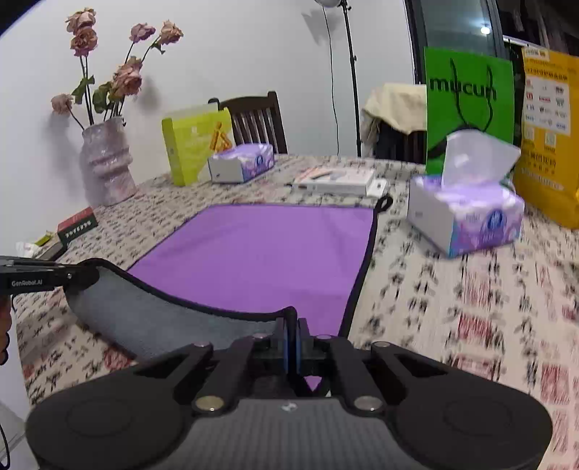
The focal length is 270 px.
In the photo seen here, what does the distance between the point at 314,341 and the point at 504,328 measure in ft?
0.61

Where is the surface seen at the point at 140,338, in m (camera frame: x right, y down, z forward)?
(-0.124, 0.064, 0.187)

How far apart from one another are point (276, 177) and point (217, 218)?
0.22 m

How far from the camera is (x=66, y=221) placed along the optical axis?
48.7cm

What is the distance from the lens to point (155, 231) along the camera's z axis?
410 millimetres

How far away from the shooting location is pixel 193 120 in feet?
1.87

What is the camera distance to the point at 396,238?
306 millimetres

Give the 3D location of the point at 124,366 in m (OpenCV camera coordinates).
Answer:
(-0.144, 0.092, 0.185)

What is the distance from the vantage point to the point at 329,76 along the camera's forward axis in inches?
58.74

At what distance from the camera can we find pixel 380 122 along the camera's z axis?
1.15 m

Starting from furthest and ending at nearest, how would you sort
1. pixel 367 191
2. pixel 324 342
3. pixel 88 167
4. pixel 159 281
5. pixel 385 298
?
pixel 88 167
pixel 367 191
pixel 159 281
pixel 385 298
pixel 324 342

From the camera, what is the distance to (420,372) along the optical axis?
70 millimetres

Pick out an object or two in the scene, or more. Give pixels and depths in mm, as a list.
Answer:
- tissue pack (467, 213): 231 mm

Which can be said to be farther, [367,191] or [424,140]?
[424,140]

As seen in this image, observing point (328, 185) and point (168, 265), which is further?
point (328, 185)

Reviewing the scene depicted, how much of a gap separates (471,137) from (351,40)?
1673 mm

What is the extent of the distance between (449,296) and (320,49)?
6.059 feet

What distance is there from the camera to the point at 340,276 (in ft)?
0.83
